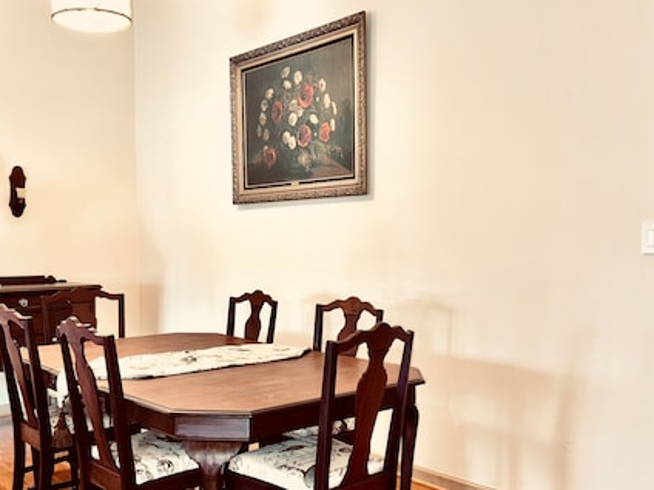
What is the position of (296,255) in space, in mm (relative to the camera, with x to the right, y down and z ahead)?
(-174, 59, 4130)

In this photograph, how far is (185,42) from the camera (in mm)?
4937

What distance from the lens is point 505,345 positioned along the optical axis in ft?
10.2

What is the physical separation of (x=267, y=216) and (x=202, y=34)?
1394mm

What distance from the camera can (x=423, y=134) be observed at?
3455 millimetres

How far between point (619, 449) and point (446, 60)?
5.97ft

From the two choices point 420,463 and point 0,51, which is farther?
point 0,51

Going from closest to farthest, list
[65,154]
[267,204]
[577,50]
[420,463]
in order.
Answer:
[577,50], [420,463], [267,204], [65,154]

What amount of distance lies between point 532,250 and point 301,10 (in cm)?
197

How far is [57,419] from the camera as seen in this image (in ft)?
9.26

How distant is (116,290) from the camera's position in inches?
210

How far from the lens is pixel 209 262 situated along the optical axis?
4.77 meters

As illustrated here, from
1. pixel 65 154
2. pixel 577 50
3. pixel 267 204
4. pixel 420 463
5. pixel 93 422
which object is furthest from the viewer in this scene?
pixel 65 154

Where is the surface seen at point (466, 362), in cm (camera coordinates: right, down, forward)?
(63, 54, 327)

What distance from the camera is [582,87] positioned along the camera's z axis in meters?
2.89

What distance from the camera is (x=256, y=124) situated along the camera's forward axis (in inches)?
171

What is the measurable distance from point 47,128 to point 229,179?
56.3 inches

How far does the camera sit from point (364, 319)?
12.0ft

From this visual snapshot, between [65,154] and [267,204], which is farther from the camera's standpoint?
[65,154]

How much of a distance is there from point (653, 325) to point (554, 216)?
1.89ft

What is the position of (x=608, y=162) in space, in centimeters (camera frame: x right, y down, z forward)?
(108, -32, 281)

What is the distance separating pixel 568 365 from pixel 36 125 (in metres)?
3.83

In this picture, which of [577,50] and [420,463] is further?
[420,463]
